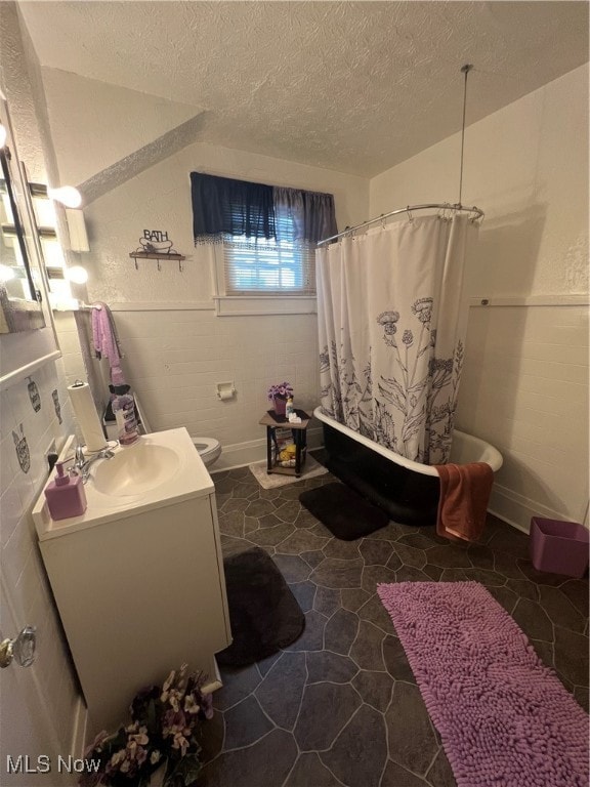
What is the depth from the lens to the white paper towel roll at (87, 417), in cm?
129.3
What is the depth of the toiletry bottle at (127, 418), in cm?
140.3
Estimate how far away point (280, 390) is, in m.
2.654
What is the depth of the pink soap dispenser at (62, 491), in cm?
88.6
